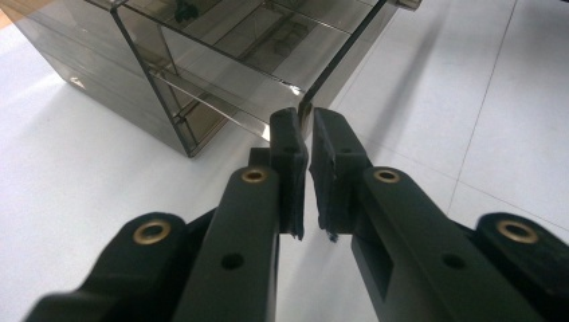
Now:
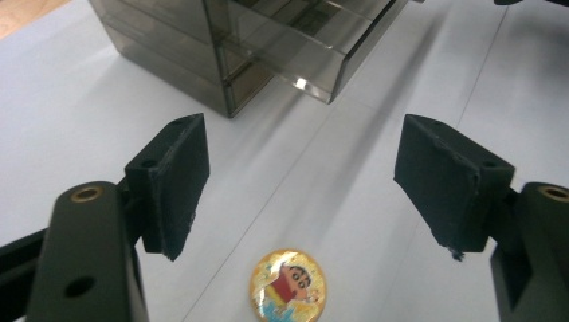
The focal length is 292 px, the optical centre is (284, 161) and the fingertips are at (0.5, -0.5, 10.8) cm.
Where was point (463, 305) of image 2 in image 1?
out of view
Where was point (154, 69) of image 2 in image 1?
[104, 100]
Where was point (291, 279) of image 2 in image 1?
out of view
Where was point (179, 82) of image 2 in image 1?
[130, 116]
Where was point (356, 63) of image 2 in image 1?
[333, 90]
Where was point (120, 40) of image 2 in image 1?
[61, 68]
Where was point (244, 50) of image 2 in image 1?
[189, 84]
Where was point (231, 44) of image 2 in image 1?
[172, 77]
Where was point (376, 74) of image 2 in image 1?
[366, 93]
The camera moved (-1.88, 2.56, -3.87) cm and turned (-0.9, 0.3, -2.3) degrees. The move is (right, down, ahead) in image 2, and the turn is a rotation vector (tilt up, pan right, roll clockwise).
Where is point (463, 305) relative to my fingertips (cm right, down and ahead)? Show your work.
Match in image 1: out of view, so can't triangulate
Depth by eye ≈ 16.9 cm
Right of the camera ≈ 10.5 cm
Down from the camera ≈ 8.4 cm
Offset = (right, down, depth) - fingertips = (10.5, 8.4, 16.9) - (0.5, -0.5, 10.8) = (10.0, 8.9, 6.1) cm
Between the fingers? no
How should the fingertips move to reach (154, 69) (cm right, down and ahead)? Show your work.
Match in image 1: (104, 100)
Lens distortion: small
With the camera's turn undone = (104, 100) rotated by (0.9, -0.3, 2.3) degrees = (104, 88)
Shift in x = 104 - 154 = -50 px
Pixels from centre = 104 - 284 = -180 px
Depth = (focal length × move right - pixels from centre × move ahead) / shift = (292 × (-1.88) - (-180) × (-3.87)) / (-50) = (-548.96 - 696.6) / (-50) = -1245.56 / (-50) = 24.9 cm
Right of the camera = (x - centre x) × depth / focal length = (154 - 284) × 24.9 / 292 = -11.1 cm
Down from the camera = (y - centre y) × depth / focal length = (69 - 161) × 24.9 / 292 = -7.8 cm
Offset = (right, down, depth) - fingertips = (-11.1, -7.8, 24.9) - (0.5, -0.5, 10.8) = (-11.6, -7.3, 14.1) cm
Between the fingers? no
